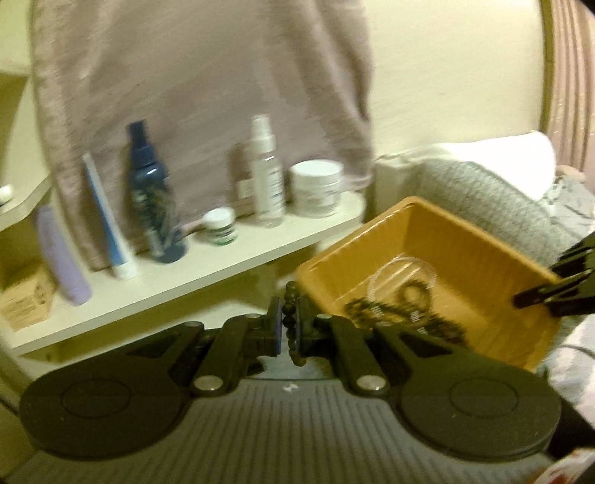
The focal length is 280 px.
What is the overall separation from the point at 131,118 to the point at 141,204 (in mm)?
90

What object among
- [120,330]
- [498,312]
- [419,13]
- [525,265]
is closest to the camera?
[525,265]

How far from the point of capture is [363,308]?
0.32 m

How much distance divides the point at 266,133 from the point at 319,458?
289 mm

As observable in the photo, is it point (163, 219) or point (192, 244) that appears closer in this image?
point (163, 219)

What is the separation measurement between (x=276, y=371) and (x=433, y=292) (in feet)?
0.71

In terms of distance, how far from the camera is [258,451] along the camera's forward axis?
0.04 metres

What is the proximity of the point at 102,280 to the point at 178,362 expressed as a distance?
266mm

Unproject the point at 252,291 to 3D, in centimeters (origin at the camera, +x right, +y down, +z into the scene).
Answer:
(-5.4, 7.7, 37.8)

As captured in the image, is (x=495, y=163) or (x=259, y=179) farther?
(x=495, y=163)

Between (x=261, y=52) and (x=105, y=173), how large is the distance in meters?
0.22

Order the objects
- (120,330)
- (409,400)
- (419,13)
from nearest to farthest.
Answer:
(409,400), (120,330), (419,13)

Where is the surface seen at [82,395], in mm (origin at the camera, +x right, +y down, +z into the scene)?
(-49, 38, 43)

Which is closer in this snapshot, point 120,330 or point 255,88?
point 255,88

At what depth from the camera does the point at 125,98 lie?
8.45 inches

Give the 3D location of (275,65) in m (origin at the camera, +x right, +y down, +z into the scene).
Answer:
(-0.018, -0.200, 0.281)

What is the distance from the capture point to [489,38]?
557 millimetres

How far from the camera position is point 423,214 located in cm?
35.1

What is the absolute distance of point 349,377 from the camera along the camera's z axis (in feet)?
0.20

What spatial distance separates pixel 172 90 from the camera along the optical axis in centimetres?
23.8

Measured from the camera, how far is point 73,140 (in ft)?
0.66

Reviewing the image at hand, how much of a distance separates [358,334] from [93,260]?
305mm

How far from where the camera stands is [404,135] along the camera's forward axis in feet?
1.71
